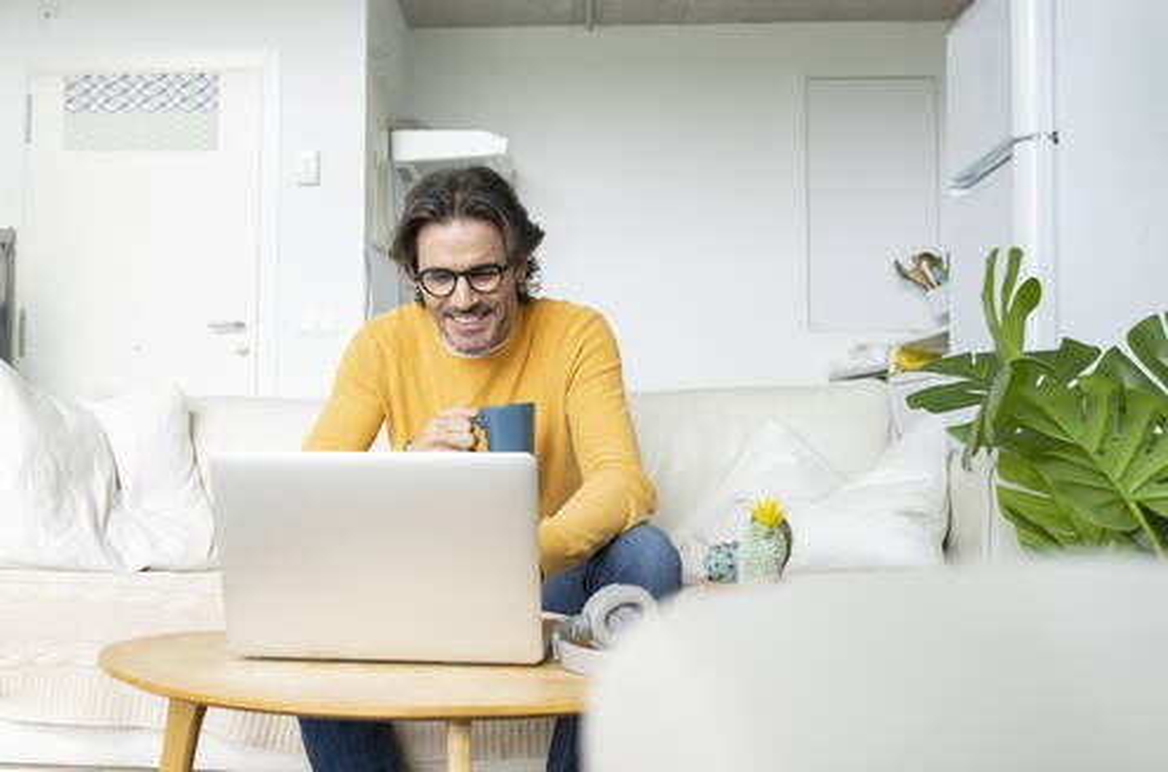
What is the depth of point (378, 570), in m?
0.906
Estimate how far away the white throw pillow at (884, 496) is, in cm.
184.6
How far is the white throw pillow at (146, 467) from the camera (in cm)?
219.5
